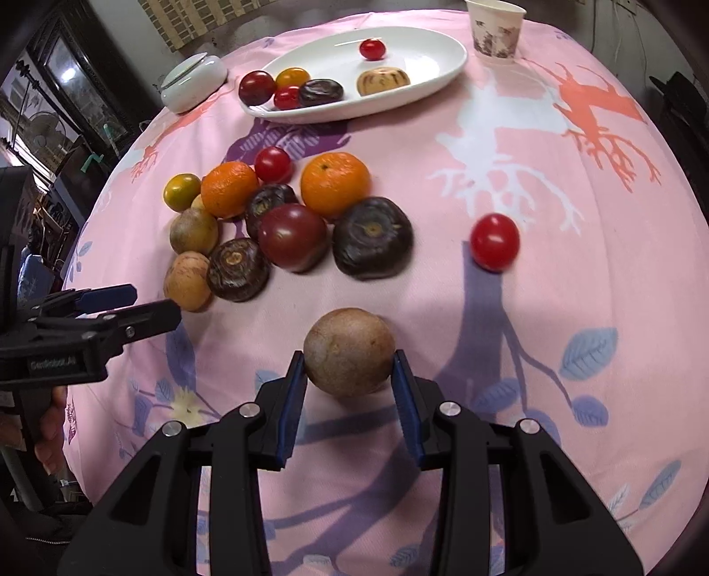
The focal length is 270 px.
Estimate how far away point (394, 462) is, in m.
0.116
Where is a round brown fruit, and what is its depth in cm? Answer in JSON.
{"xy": [350, 350], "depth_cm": 10.4}
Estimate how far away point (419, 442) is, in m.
0.066
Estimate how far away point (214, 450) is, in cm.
5.5
